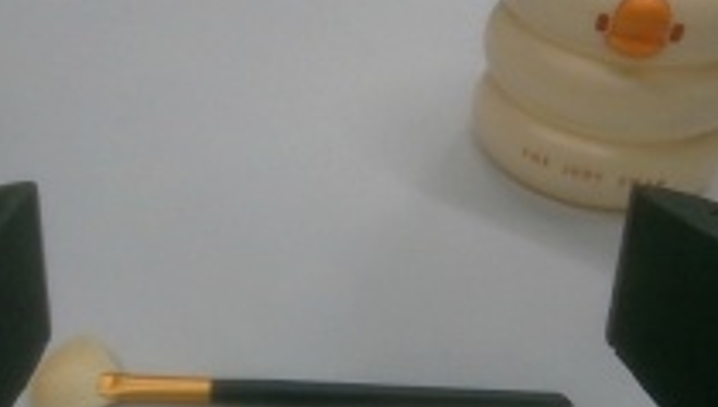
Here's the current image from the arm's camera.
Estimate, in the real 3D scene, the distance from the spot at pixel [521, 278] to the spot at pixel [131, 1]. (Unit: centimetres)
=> around 29.7 cm
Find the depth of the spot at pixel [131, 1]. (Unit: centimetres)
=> around 44.2 cm
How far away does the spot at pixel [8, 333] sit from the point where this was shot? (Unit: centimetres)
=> around 8.1 cm
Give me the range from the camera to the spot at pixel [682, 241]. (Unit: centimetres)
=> around 9.2 cm
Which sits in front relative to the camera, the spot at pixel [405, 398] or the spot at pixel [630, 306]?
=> the spot at pixel [630, 306]
